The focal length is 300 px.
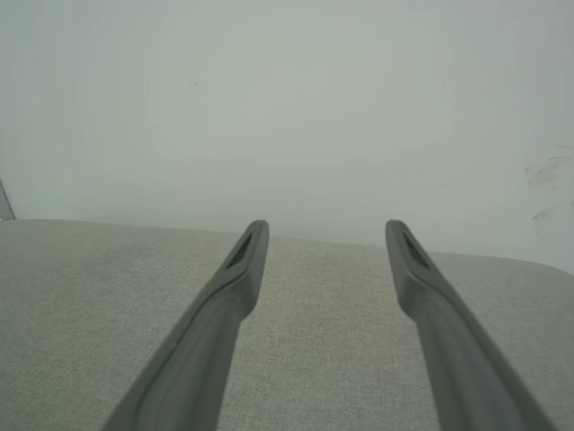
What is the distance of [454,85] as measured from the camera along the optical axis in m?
0.499

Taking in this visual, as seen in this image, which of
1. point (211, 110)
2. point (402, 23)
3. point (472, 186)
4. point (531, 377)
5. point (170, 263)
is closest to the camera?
point (531, 377)

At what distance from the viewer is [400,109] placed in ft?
1.768

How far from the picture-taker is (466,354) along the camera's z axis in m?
0.057

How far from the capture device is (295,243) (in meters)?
0.495

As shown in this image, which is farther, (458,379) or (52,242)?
(52,242)

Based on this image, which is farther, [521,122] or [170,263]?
[521,122]

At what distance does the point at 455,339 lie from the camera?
0.200ft

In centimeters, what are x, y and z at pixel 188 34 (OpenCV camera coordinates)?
(-19.5, -35.9, 59.5)

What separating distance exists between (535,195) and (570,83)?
0.213 m

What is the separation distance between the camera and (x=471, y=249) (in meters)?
0.600

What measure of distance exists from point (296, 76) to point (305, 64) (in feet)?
0.094

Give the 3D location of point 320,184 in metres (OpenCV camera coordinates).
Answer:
(0.073, -0.068, 0.638)

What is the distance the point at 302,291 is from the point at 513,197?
1.628 feet

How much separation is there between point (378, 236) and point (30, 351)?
0.579m

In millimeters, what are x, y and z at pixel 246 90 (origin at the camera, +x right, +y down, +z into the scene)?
(-82, -255, 606)

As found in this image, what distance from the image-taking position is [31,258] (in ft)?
1.485

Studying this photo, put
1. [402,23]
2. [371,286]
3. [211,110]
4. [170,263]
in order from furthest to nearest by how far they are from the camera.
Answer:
[211,110], [402,23], [170,263], [371,286]

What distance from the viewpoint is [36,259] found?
0.448 meters

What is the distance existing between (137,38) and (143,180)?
12.19 inches

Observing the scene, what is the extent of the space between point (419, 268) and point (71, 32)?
86.7 centimetres

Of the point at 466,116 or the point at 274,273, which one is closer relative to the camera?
the point at 274,273

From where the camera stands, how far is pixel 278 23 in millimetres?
543
